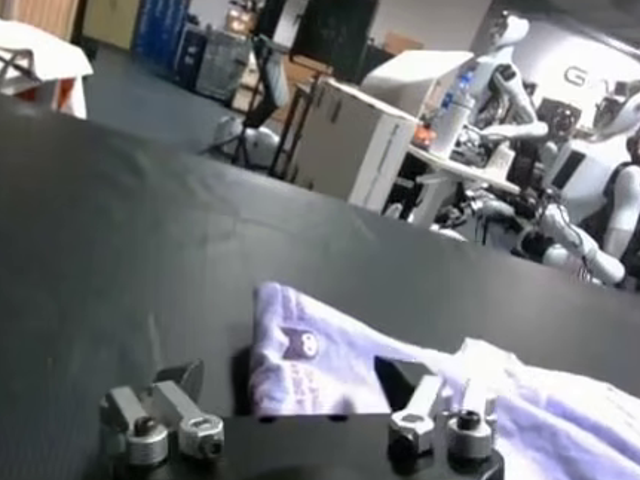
So how much further back is pixel (x=458, y=128) than pixel (x=450, y=271), then (cm)? Digits only.
Answer: 93.0
If I'm looking through this camera, how far away is pixel (x=487, y=341) (cm)? Digits only.
Answer: 43.0
farther from camera: pixel (x=161, y=468) or pixel (x=588, y=33)?
Answer: pixel (x=588, y=33)
Depth comparison between pixel (x=291, y=324) and pixel (x=273, y=253): which is farther?
Answer: pixel (x=273, y=253)
Could you tell me how far apart pixel (x=588, y=33) and pixel (x=458, y=128) really are (cm)? Digits only.
Answer: 569.0
Say how far pixel (x=487, y=341) is from pixel (x=273, y=253). [cm] Digits only.
Answer: 19.8
how far pixel (x=291, y=324) from pixel (x=161, y=468)
[cm] Digits only.
Answer: 13.4
